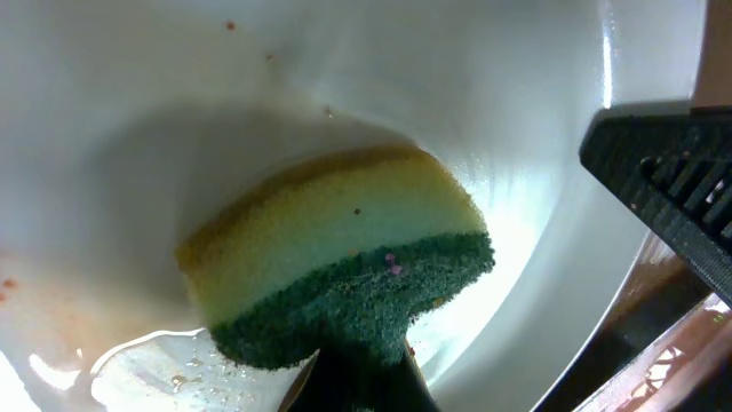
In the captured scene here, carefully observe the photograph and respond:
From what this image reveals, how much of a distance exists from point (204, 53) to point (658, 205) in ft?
0.383

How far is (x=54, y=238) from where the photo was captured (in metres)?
0.060

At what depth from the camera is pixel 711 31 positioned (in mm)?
124

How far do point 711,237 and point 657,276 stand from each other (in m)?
0.111

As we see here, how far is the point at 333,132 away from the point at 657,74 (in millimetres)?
110

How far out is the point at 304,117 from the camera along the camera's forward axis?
0.072 metres

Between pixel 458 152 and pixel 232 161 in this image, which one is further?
pixel 458 152

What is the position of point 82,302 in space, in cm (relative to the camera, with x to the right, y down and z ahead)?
(-5.3, 1.8, 6.8)

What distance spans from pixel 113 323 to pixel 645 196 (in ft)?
0.440

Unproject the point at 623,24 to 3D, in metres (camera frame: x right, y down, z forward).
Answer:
(0.073, -0.052, 0.104)

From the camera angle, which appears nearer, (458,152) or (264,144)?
(264,144)

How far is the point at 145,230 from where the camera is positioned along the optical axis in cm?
6.7

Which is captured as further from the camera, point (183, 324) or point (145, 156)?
point (183, 324)

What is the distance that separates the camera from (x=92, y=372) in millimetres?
77

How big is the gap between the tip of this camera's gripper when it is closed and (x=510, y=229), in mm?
57

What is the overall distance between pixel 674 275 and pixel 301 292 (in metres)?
0.218

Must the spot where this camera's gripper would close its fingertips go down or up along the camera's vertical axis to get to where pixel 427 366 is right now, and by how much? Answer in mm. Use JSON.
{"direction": "down", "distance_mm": 23}

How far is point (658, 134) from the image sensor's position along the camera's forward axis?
0.095 metres

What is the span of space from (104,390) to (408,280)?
0.070 metres

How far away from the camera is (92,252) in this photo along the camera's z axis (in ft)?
0.211

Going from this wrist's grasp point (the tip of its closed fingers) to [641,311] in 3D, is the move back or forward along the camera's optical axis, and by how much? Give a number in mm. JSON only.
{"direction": "forward", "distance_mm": 101}

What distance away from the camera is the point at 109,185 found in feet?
0.202

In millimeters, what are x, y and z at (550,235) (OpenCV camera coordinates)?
(65, 10, 131)

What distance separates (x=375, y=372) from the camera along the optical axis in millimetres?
74

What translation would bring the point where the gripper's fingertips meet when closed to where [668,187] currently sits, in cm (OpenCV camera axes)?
(8.0, -3.9, 0.1)
